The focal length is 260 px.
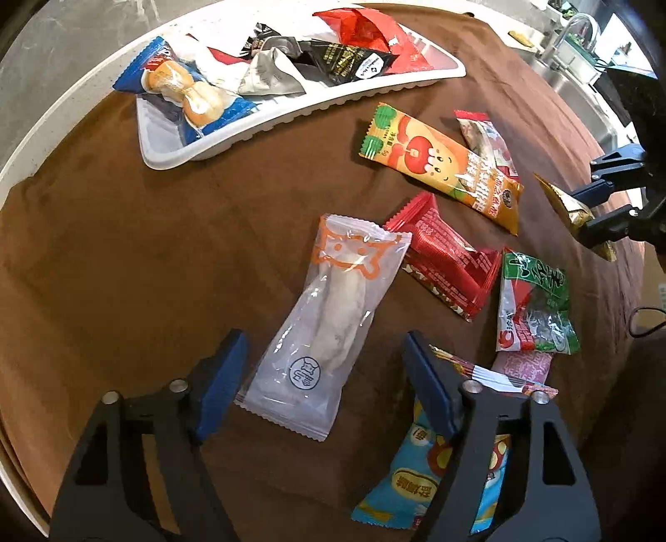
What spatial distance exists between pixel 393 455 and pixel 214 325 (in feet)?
0.384

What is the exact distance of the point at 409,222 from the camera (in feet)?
0.432

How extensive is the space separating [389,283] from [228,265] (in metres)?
0.084

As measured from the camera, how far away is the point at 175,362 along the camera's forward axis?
4.63 inches

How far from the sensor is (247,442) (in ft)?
0.355

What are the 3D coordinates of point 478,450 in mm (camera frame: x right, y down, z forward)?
(38, 45, 44)

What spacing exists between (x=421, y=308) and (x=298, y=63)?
0.706 feet

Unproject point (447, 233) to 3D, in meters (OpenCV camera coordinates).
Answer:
(0.063, -0.018, 0.123)

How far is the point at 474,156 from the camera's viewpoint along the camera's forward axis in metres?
0.143

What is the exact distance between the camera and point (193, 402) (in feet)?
0.218

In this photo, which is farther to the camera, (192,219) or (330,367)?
(192,219)

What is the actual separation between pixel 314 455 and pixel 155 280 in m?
0.130

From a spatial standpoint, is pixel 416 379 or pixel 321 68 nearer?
pixel 416 379

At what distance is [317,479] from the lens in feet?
0.341

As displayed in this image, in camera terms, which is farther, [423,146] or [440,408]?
[423,146]

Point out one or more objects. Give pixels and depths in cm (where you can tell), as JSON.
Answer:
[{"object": "orange packet", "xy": [441, 166], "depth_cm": 14.4}, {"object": "sink", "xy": [580, 96]}, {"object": "blue packet", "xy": [187, 92], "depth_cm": 12.6}, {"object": "green packet", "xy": [533, 304], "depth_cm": 11.5}, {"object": "brown cloth", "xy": [124, 270], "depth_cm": 12.9}, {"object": "red packet", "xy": [445, 258], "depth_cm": 12.3}]

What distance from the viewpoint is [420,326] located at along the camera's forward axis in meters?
0.128

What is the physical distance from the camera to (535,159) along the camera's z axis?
172 millimetres
